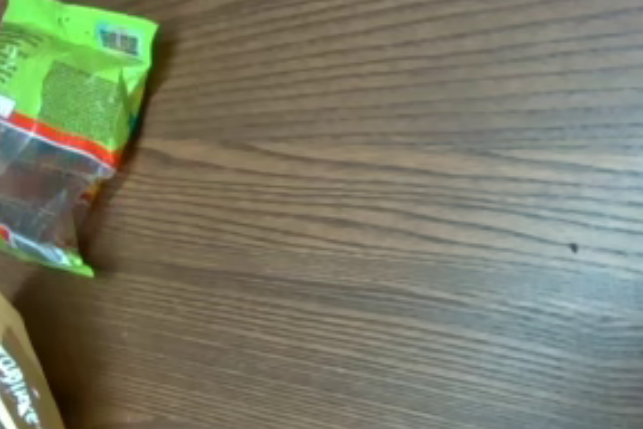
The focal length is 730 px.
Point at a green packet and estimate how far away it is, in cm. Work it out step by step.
Pixel: (25, 166)
Edge pixels: (4, 248), (75, 6)
Span in the image = sqrt((75 - 4)^2 + (248 - 6)^2) = 252 px
True span: about 15.4 cm
Distance = focal length * true span / span in the image = 730 * 15.4 / 252 = 44.6 cm
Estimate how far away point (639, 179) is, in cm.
32.4
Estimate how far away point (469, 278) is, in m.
0.35
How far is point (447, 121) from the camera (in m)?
0.36
